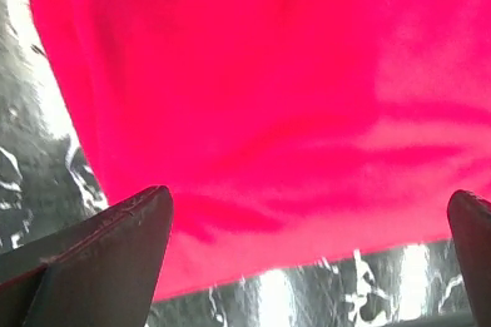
Q1. Hey, is the hand aimed at the red cloth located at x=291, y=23 to within about 1 cm?
A1. nope

Q2. How far does the camera sit from the red cloth?
A2. 17.7 cm

